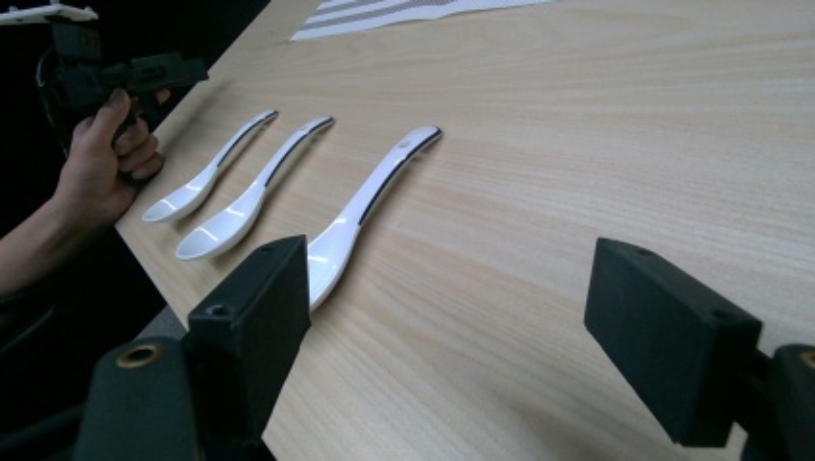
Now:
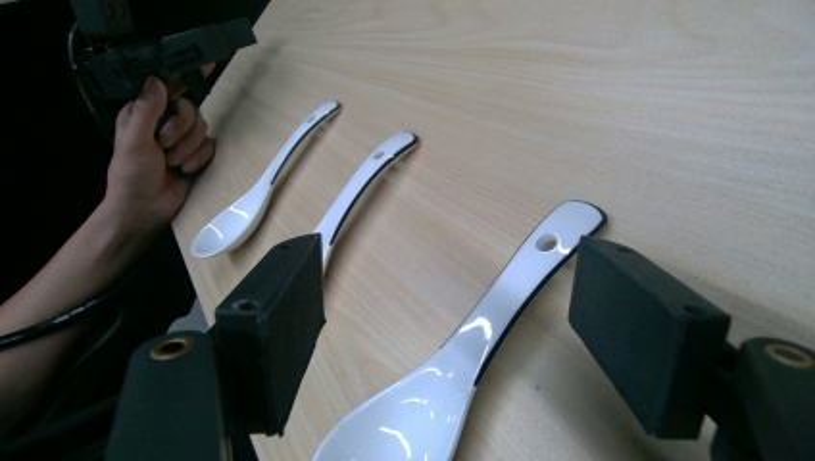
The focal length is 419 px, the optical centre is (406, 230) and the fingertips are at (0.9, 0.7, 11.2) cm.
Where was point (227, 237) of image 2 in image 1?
[177, 206]
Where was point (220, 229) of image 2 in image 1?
[170, 201]
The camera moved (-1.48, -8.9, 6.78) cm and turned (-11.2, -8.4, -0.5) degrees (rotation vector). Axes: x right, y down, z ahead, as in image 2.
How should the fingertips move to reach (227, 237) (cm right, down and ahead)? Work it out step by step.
Same point in image 1: (177, 206)
Lens distortion: small
With the camera's turn undone = (177, 206) rotated by (11.2, 8.4, 0.5) degrees = (247, 124)
Disparity in y = 124 - 237 = -113 px
Pixels from centre = 124 - 230 = -106 px
Depth = (focal length * move down - pixels from centre * move ahead) / disparity = (419 * (-8.9) - (-106) * 6.78) / (-113) = (-3729.1 - (-718.68)) / (-113) = -3010.42 / (-113) = 26.6 cm
Right of the camera = (x - centre x) * depth / focal length = (227 - 406) * 26.6 / 419 = -11.4 cm
Down from the camera = (y - centre y) * depth / focal length = (237 - 230) * 26.6 / 419 = 0.4 cm
From the fingertips = (right, down, depth) - fingertips = (-11.4, 0.4, 26.6) - (0.9, 0.7, 11.2) = (-12.3, -0.3, 15.4) cm
Between the fingers? no
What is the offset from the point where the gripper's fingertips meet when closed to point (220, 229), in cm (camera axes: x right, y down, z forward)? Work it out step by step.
Same point in image 1: (170, 201)
Lens distortion: small
With the camera's turn undone = (170, 201) rotated by (11.2, 8.4, 0.5) degrees = (240, 120)
Disparity in y = 120 - 229 = -109 px
Pixels from centre = 120 - 230 = -110 px
Depth = (focal length * move down - pixels from centre * move ahead) / disparity = (419 * (-8.9) - (-110) * 6.78) / (-109) = (-3729.1 - (-745.8)) / (-109) = -2983.3 / (-109) = 27.4 cm
Right of the camera = (x - centre x) * depth / focal length = (220 - 406) * 27.4 / 419 = -12.2 cm
Down from the camera = (y - centre y) * depth / focal length = (229 - 230) * 27.4 / 419 = -0.1 cm
From the fingertips = (right, down, depth) - fingertips = (-12.2, -0.1, 27.4) - (0.9, 0.7, 11.2) = (-13.1, -0.8, 16.2) cm
Between the fingers? no
